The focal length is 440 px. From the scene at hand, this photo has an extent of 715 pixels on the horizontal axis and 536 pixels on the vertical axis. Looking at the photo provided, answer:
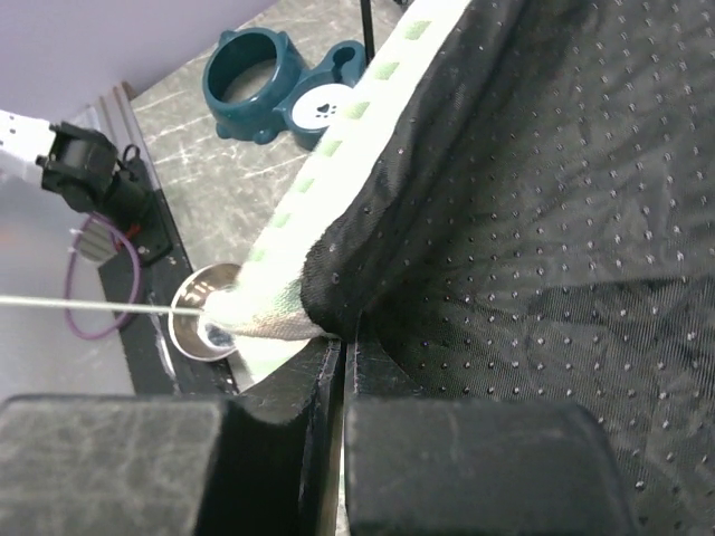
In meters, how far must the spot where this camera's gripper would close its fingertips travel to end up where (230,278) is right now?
0.42

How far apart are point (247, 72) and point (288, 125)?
0.16m

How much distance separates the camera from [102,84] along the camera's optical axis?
0.77 m

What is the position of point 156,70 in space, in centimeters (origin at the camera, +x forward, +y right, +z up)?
(79.4, -38.1, 35.5)

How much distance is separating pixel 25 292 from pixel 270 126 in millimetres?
439

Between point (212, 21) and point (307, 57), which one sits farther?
point (212, 21)

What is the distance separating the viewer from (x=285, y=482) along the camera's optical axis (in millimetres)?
55

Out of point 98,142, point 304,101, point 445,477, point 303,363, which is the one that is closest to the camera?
point 445,477

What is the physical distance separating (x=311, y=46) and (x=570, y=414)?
0.75 metres

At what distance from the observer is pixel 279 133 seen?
627 millimetres

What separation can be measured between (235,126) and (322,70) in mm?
145

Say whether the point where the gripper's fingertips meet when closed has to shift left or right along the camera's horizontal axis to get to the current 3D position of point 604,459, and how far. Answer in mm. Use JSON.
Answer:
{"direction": "right", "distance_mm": 23}

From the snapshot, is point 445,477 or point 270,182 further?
point 270,182

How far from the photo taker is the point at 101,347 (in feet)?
1.84

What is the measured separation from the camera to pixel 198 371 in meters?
0.51

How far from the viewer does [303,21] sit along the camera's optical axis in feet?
2.34

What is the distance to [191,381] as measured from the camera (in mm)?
506

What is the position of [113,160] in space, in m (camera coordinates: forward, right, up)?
(0.545, -0.316, 0.132)

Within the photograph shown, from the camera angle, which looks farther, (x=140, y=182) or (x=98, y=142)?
(x=140, y=182)

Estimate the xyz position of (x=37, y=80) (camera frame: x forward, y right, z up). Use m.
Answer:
(0.714, -0.539, 0.304)

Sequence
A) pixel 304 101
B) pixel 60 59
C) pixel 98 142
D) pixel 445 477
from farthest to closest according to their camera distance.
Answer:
pixel 60 59, pixel 304 101, pixel 98 142, pixel 445 477

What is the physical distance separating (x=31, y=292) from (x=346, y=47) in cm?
57.7

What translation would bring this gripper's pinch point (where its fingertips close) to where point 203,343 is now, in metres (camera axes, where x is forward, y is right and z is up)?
(0.368, -0.186, -0.073)

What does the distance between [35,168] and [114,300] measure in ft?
0.61

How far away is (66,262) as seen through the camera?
642mm

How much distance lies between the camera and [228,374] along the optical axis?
0.50 metres

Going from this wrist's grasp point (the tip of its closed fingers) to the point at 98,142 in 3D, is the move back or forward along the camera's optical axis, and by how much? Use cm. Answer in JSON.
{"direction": "forward", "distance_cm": 38.1}
